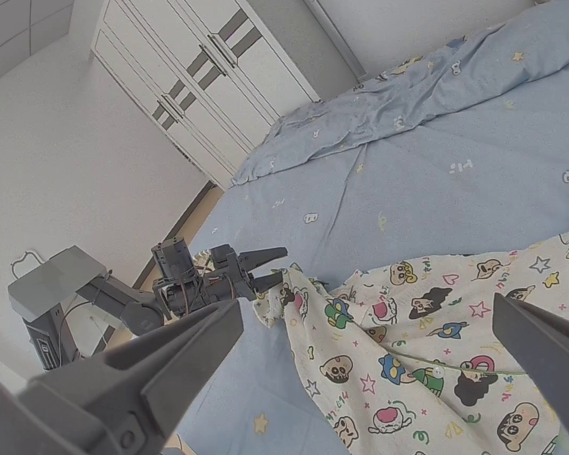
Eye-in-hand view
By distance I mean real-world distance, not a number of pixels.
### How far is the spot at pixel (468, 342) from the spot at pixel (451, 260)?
Approximately 0.130 m.

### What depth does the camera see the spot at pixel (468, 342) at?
Approximately 0.286 m.

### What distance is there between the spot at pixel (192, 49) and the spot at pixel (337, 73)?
Approximately 0.923 m.

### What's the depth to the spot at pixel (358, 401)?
Approximately 0.355 m.

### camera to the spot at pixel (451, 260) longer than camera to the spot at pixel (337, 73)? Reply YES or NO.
NO.

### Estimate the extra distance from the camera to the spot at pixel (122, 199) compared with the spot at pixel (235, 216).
Approximately 1.999 m.

